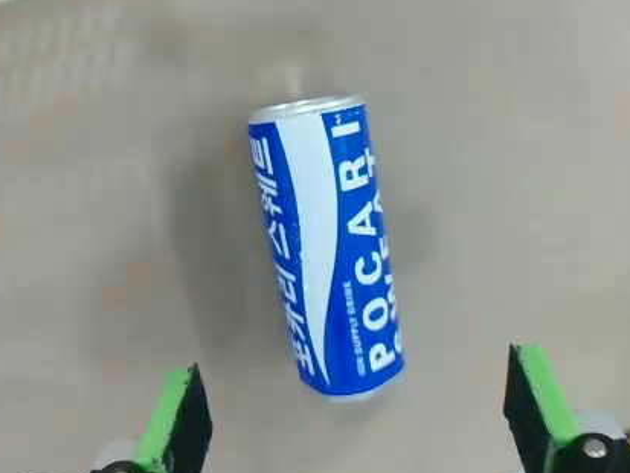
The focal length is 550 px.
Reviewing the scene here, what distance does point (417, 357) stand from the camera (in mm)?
303

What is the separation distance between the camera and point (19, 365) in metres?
0.27

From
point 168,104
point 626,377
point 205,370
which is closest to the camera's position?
point 168,104

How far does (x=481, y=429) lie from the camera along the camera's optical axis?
0.32 meters

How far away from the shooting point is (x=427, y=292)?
0.968 ft

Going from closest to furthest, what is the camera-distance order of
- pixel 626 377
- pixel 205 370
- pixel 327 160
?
pixel 327 160 < pixel 205 370 < pixel 626 377

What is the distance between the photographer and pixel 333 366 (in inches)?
9.46

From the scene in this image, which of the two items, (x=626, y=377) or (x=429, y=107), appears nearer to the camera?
(x=429, y=107)

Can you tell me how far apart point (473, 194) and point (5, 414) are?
0.947 ft

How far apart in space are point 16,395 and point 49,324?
5.2 centimetres

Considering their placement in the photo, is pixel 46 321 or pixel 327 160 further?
pixel 46 321

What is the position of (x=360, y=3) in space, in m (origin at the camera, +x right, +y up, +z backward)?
(0.022, 0.114, -0.255)

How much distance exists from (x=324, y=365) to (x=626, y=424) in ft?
0.87

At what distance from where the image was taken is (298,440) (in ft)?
0.99

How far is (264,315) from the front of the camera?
0.28 meters

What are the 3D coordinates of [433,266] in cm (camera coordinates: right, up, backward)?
(6.4, -1.6, -29.2)

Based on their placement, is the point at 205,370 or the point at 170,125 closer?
the point at 170,125

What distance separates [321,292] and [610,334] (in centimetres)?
22.0

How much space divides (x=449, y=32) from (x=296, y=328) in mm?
166

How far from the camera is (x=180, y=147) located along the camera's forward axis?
256 mm

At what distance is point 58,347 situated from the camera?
0.27m

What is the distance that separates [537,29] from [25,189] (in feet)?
0.92

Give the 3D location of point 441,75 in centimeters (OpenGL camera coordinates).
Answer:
(6.5, 8.2, -27.0)
